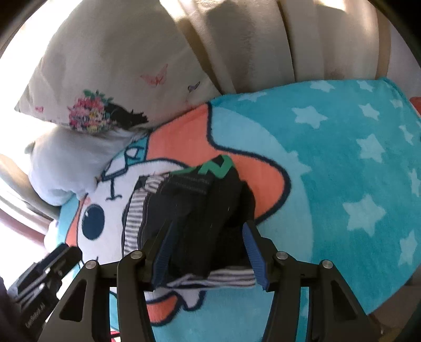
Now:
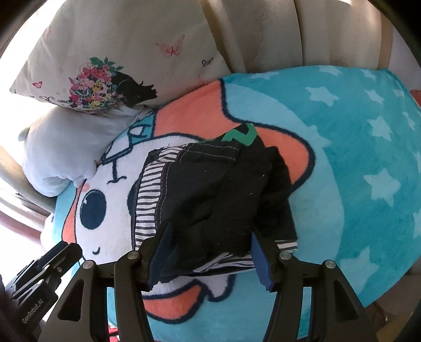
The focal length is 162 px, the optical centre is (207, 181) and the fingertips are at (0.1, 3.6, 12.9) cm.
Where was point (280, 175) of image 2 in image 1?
[246, 208]
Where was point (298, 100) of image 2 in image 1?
[282, 123]
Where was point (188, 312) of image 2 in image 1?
[167, 318]
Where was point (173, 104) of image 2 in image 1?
[164, 127]
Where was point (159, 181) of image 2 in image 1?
[142, 209]
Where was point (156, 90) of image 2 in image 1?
[147, 116]
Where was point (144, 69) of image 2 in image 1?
[132, 99]
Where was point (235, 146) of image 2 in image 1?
[207, 180]
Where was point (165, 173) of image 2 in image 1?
[146, 203]
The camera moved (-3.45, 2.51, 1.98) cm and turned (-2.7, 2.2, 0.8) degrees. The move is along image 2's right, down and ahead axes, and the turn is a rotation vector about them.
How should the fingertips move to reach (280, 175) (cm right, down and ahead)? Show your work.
Match in image 1: (246, 208)
Lens distortion: too large to triangulate
Depth ≈ 13.2 cm
Right of the camera ≈ 6.3 cm
Down from the camera ≈ -0.5 cm
Offset = (right, down, depth) − fingertips = (6.3, -0.5, 13.2) − (0.1, 3.6, 12.9) = (6.2, -4.1, 0.3) cm
Would closing now pinch that exact spot? no
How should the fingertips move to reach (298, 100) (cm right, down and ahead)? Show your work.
Match in image 1: (282, 123)
Lens distortion: too large to triangulate
Depth ≈ 19.7 cm
Right of the camera ≈ 13.9 cm
Down from the camera ≈ -12.4 cm
Offset = (right, down, depth) − fingertips = (13.9, -12.4, 19.7) − (0.1, 3.6, 12.9) = (13.8, -16.0, 6.8) cm
Would closing now pinch that exact spot? no
